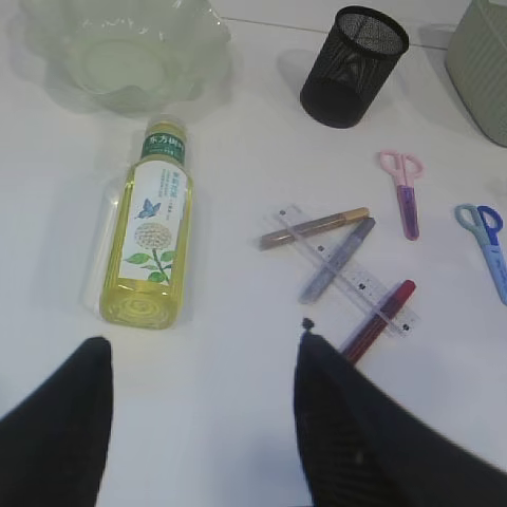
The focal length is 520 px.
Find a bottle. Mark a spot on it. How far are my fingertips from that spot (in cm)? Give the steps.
Where the fingertips would meet: at (204, 372), depth ≈ 12.0 cm
Bottle: at (144, 287), depth ≈ 36.9 cm
Forward = object depth − fingertip depth = 36.9 − 12.0 = 24.9 cm
Right of the fingertips ≈ -3.8 cm
Down from the fingertips ≈ 0.5 cm
Straight-line distance = √(forward² + right² + down²) = √(24.9² + (-3.8)² + 0.5²) = 25.2 cm
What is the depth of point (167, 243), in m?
0.392
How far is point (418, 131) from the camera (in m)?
0.637
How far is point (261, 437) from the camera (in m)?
0.387
